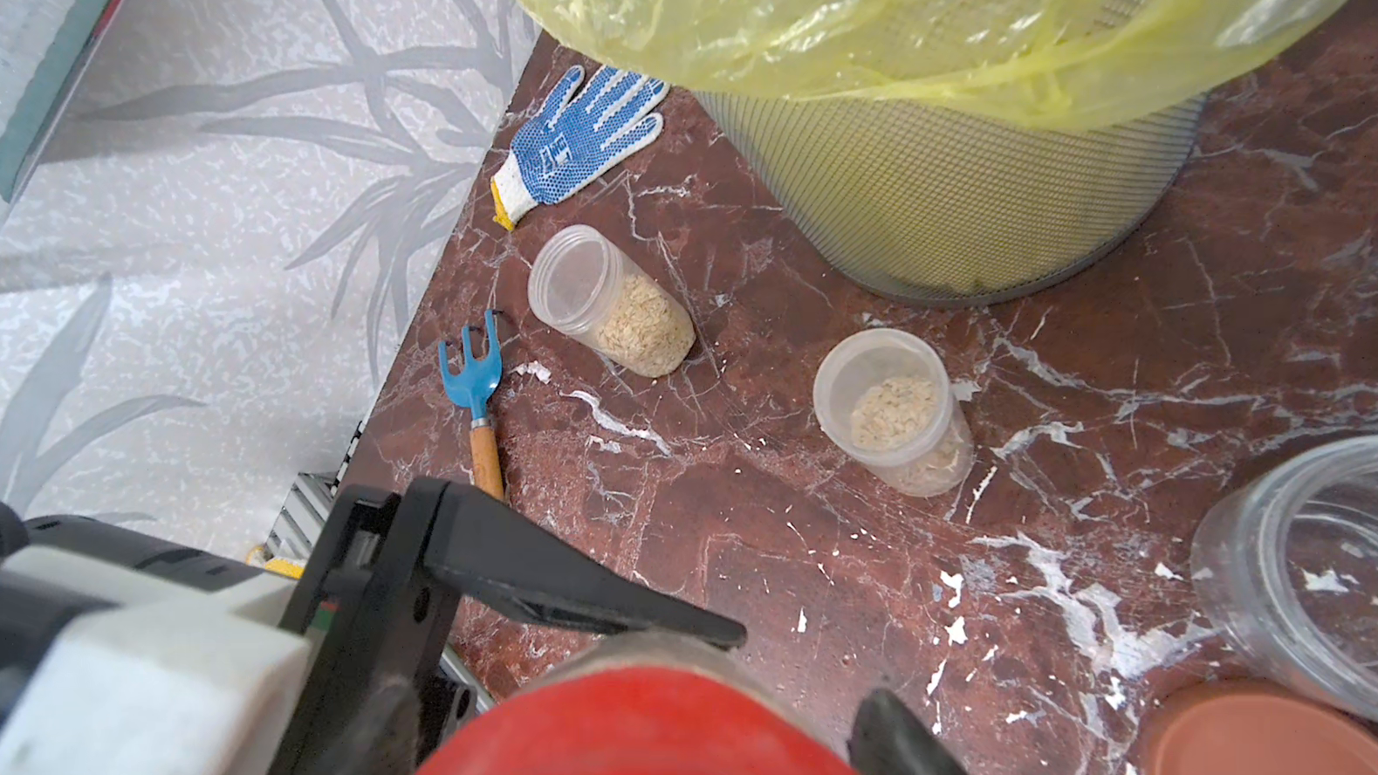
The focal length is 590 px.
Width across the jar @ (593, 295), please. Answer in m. roughly 0.059 m
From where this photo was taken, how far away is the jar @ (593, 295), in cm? roughly 36.1 cm
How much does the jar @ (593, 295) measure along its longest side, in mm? roughly 127 mm
